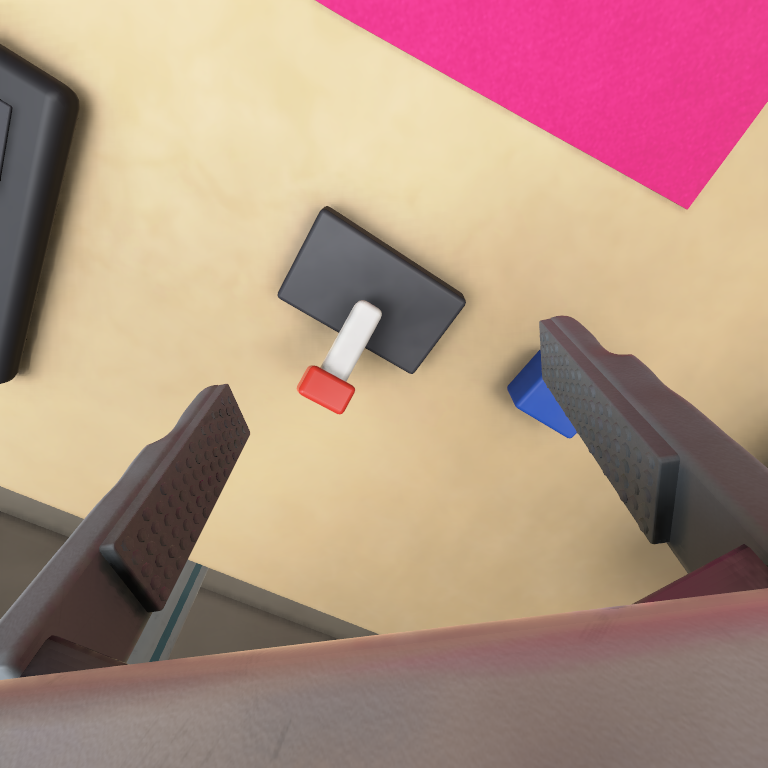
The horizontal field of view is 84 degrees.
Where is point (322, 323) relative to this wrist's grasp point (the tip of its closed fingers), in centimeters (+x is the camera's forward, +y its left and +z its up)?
(11.9, 3.8, 3.7)

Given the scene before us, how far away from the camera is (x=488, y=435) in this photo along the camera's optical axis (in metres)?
0.324

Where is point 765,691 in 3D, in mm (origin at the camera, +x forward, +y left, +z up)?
(34, -30, -24)

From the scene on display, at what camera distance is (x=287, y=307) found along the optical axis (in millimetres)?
278

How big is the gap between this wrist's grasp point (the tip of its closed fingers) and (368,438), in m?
0.187

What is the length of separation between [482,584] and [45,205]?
17.26 inches

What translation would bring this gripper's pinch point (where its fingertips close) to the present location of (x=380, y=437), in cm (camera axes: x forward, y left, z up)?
(18.1, 0.3, -4.2)

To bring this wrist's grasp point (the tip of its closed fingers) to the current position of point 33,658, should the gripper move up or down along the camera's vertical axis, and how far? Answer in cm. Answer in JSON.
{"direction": "down", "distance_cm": 4.6}

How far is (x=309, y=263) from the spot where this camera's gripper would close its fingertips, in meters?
0.129

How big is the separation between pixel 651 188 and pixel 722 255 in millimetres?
65

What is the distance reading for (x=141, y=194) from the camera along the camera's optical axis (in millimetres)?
247

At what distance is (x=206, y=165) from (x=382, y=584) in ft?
1.217

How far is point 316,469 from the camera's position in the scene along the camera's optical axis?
1.126 ft

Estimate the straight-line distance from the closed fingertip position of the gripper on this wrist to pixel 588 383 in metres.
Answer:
0.066

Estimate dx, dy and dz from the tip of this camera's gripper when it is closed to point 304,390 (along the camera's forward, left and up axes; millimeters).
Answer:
(81, 42, -4)

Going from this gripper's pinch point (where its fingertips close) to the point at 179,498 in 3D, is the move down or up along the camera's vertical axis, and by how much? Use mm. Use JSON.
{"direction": "down", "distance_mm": 30}

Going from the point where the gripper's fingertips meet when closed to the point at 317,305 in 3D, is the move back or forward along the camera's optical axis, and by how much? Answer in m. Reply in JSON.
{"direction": "forward", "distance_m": 0.112}

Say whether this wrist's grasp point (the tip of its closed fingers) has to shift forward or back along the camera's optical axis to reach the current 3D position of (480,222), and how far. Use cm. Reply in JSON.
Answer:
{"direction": "forward", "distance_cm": 10.5}

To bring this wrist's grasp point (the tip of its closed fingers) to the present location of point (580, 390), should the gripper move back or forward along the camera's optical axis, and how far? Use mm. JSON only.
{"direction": "back", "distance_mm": 39}

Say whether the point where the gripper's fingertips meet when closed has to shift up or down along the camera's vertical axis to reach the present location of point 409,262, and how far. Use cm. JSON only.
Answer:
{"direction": "up", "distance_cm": 7.0}
